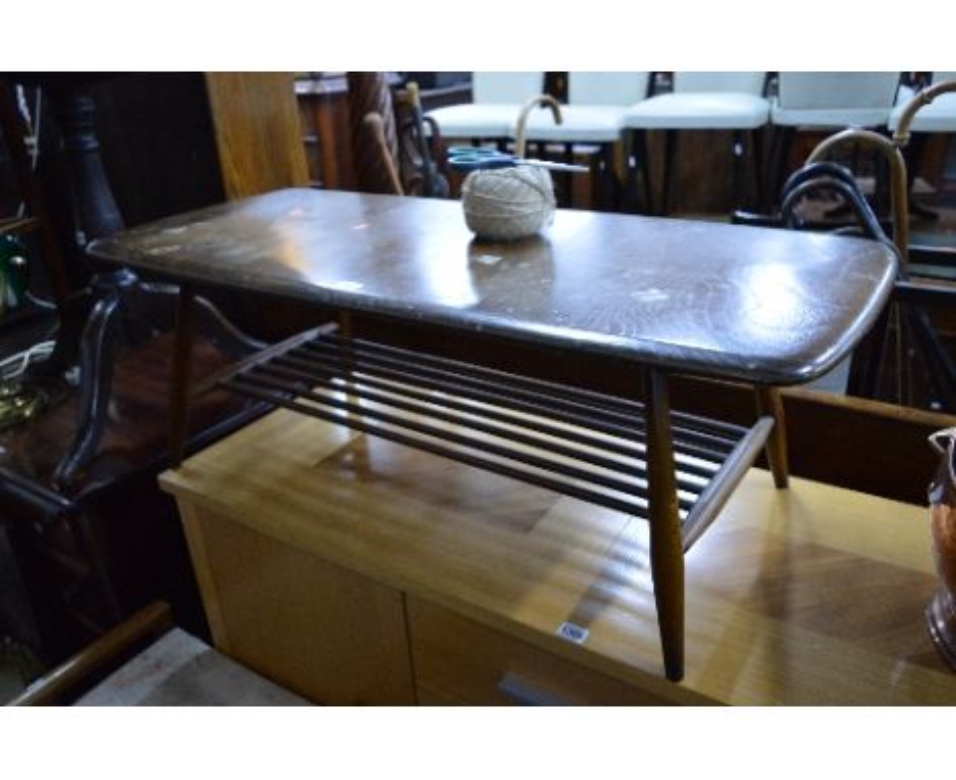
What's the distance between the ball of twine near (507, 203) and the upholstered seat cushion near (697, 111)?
1.51m
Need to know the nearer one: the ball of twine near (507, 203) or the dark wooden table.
The dark wooden table is the nearer one.
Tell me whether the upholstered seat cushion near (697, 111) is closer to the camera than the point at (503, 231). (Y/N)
N
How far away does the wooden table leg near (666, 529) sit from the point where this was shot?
Close to 1.45m.
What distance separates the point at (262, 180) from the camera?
Its depth is about 2.48m.
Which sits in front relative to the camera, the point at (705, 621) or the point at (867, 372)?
It looks like the point at (705, 621) is nearer.
